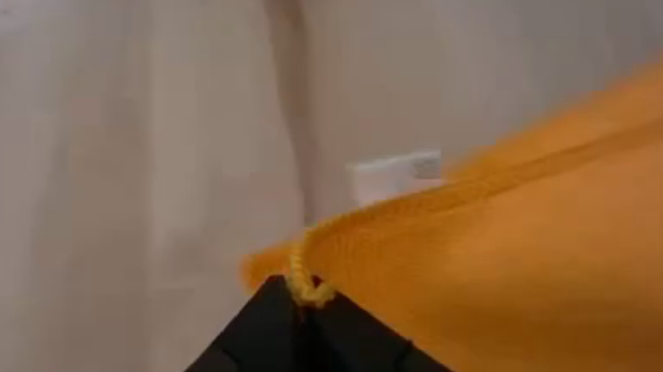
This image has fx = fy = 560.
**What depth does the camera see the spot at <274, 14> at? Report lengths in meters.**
Approximately 0.176 meters.

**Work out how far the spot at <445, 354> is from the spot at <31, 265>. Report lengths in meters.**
I'd say 0.120 meters.

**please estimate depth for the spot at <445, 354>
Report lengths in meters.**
Close to 0.121 meters.

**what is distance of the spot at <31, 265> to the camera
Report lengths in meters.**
It's 0.155 meters away.

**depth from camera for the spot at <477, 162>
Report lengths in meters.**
Somewhere near 0.138 meters.

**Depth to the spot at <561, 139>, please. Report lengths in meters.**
About 0.137 meters.

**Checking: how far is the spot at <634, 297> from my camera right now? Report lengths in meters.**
It's about 0.117 meters away.

